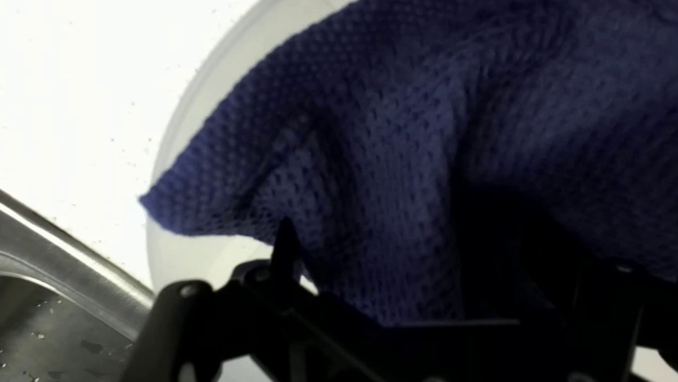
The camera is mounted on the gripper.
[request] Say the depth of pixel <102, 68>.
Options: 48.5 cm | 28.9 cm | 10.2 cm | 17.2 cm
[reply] 17.2 cm
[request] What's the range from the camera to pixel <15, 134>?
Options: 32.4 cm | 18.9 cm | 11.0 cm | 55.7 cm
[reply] 18.9 cm
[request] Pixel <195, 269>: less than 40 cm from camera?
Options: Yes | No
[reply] Yes
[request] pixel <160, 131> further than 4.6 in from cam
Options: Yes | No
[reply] Yes
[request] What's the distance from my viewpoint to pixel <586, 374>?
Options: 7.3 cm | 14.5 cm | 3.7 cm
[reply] 7.3 cm
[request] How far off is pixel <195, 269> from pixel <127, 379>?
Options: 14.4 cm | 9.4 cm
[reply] 14.4 cm
